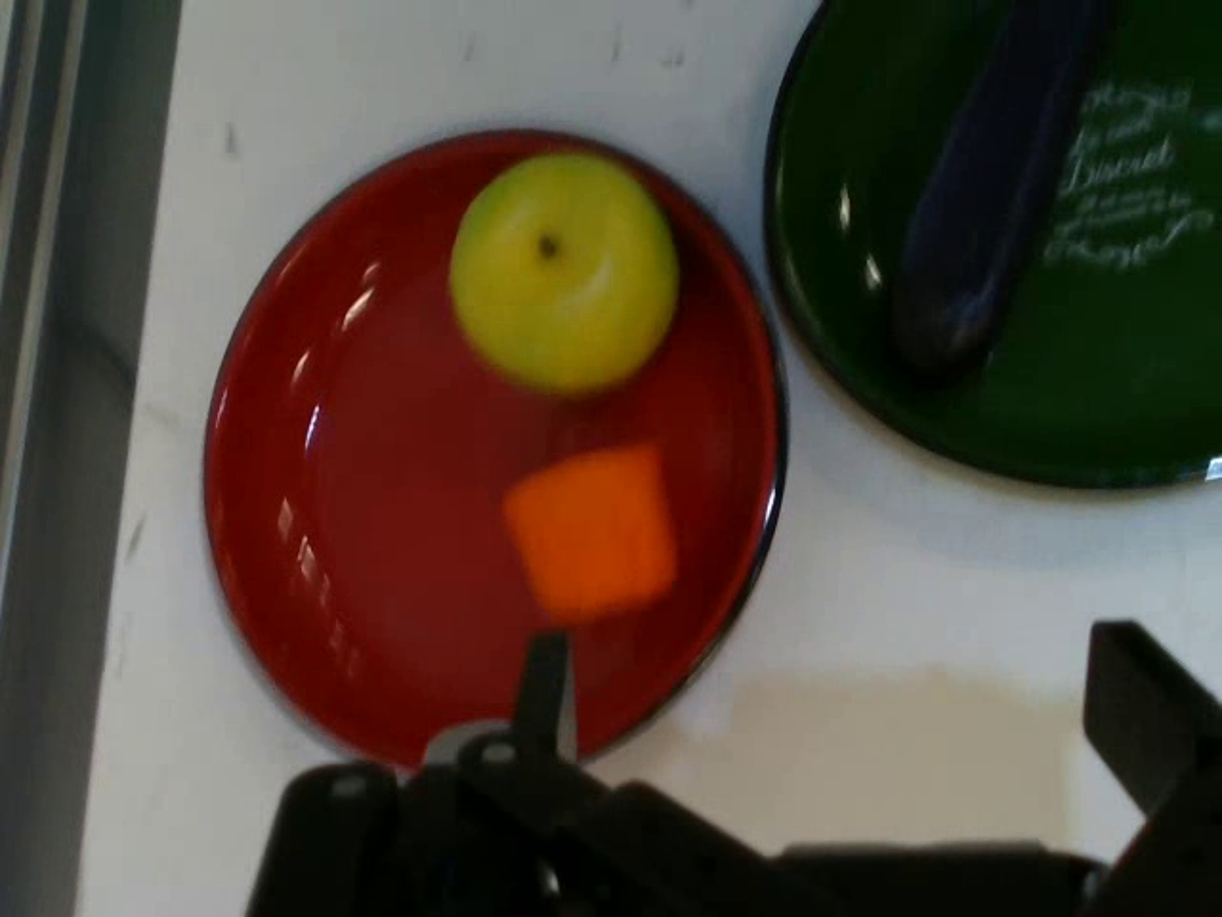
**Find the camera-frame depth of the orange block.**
Approximately 39.5 cm.

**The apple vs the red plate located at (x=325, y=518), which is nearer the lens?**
The apple.

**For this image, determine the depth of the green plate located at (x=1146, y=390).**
Approximately 39.0 cm.

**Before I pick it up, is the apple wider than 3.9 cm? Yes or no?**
Yes.

